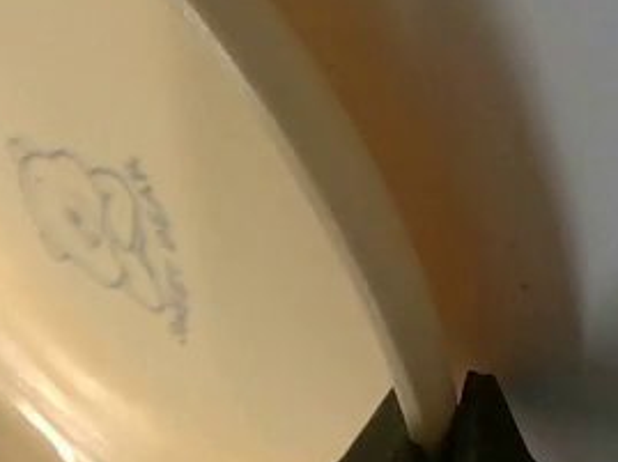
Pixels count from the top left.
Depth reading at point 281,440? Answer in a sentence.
Looking through the camera, point 281,440 is about 17.3 cm away.

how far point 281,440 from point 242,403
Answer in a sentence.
Measured in 3D, the distance from point 281,440 to point 242,403 is 1.0 cm.

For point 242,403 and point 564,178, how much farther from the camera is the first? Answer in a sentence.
In this image, point 242,403 is behind point 564,178 by roughly 6.1 cm.

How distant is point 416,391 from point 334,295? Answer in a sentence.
The Euclidean distance from point 334,295 to point 416,391 measures 3.1 cm.

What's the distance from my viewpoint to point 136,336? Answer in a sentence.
In camera coordinates, point 136,336 has a depth of 19.2 cm.

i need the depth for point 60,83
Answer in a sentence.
Point 60,83 has a depth from the camera of 16.2 cm.

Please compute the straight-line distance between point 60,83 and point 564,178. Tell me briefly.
Straight-line distance, point 60,83 to point 564,178: 8.9 cm.

